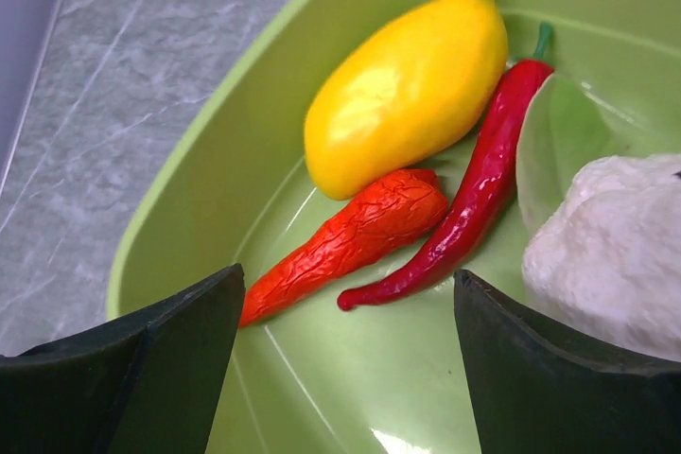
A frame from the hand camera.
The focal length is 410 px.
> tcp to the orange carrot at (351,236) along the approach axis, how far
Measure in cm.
For the fingertips to be even with the orange carrot at (351,236), the arm must advance 4.6 centimetres.
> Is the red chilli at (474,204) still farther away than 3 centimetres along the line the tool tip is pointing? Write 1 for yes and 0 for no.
1
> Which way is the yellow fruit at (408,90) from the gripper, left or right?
In this image, the yellow fruit at (408,90) sits on the gripper's right.
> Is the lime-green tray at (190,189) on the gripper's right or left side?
To line up with the lime-green tray at (190,189), the gripper must shift left.
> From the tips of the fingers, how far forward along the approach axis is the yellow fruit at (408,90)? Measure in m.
In the gripper's forward direction, the gap from the tips to the yellow fruit at (408,90) measures 0.083 metres.
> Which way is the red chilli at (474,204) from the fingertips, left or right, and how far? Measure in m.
Taken left-right from the claw, the red chilli at (474,204) is located 0.057 metres right.
